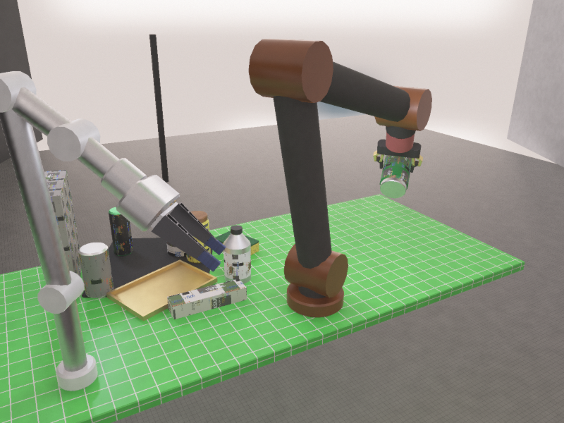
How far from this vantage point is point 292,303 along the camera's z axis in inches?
43.48

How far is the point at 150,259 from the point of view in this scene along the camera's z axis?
1.335 meters

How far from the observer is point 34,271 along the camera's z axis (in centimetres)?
127.5

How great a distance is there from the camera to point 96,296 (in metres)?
1.146

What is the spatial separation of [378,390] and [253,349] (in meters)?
1.101

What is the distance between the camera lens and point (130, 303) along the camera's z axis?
112.7 centimetres

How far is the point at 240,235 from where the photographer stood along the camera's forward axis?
46.95 inches

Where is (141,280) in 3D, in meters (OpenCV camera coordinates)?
(-0.359, 0.177, 1.217)

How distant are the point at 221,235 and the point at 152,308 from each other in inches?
14.07

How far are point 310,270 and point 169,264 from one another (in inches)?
16.86

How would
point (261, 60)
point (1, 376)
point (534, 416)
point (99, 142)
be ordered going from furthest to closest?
point (534, 416), point (1, 376), point (261, 60), point (99, 142)

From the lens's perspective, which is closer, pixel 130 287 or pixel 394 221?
pixel 130 287

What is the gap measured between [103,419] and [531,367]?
6.069 ft

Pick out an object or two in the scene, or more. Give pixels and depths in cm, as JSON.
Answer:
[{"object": "can", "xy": [96, 269], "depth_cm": 112.0}, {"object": "jar", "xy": [395, 176], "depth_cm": 133.3}, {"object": "bottle", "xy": [237, 256], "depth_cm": 118.7}]

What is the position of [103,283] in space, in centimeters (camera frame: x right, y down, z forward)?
(-42.8, 17.1, 114.1)

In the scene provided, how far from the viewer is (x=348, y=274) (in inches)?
50.07

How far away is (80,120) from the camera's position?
2.369ft

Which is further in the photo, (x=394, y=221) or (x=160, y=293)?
(x=394, y=221)
